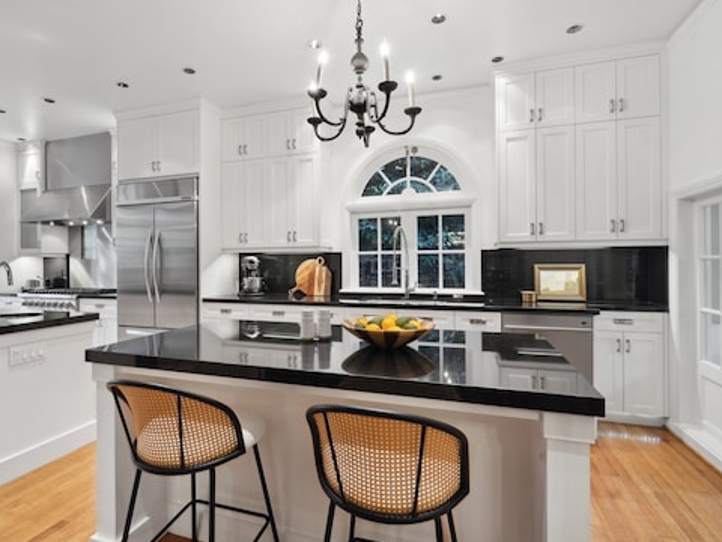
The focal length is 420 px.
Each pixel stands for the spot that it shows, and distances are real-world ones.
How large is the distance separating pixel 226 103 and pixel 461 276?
2915mm

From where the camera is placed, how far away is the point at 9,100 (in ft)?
13.0

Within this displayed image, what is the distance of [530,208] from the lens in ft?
11.5

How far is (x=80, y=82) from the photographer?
365 cm

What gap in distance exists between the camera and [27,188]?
5.29 m

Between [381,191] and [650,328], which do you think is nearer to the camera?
[650,328]

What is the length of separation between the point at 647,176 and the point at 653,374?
1454 millimetres

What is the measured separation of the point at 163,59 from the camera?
3.32m

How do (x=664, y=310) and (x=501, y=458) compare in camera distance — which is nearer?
(x=501, y=458)

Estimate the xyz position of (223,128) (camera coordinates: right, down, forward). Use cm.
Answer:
(-146, -150, 440)

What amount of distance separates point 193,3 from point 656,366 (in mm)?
3989

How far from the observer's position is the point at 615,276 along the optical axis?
360 centimetres

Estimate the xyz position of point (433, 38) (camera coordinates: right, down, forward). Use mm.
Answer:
(526, -1691, 3070)

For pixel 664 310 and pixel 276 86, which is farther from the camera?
pixel 276 86

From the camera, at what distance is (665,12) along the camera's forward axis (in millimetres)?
2818

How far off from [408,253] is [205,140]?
7.63ft

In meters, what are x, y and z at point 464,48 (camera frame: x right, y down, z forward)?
(0.78, -1.70, 3.24)

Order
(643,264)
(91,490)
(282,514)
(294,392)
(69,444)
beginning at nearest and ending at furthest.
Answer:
1. (294,392)
2. (282,514)
3. (91,490)
4. (69,444)
5. (643,264)

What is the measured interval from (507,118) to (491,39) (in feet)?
2.13

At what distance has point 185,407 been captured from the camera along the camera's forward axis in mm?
1384

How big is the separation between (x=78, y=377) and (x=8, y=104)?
312cm

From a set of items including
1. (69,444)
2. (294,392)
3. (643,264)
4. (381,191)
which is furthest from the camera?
(381,191)

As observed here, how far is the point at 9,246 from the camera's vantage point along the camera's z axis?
522cm
